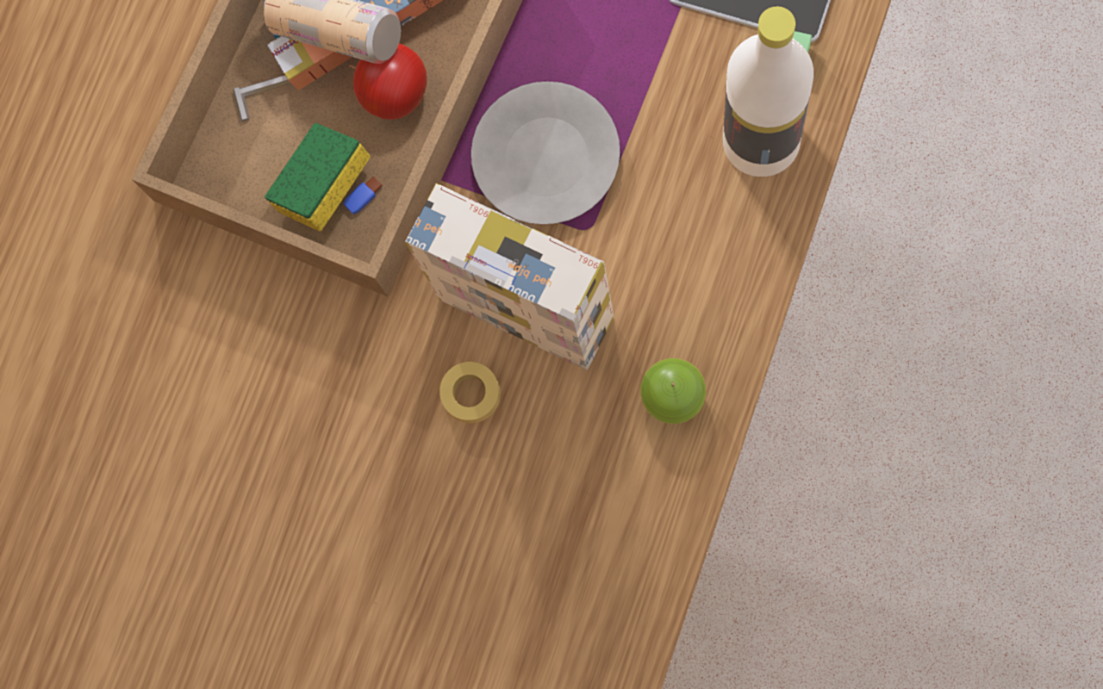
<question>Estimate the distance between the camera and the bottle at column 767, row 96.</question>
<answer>1.55 metres.</answer>
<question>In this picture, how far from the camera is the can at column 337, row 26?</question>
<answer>1.69 metres.</answer>
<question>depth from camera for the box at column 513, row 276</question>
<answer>1.52 metres.</answer>
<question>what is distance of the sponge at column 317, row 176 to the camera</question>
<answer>1.73 metres.</answer>
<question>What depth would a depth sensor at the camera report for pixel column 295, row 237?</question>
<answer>1.69 metres.</answer>
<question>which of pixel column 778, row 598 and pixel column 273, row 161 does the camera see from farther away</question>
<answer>Pixel column 778, row 598.</answer>
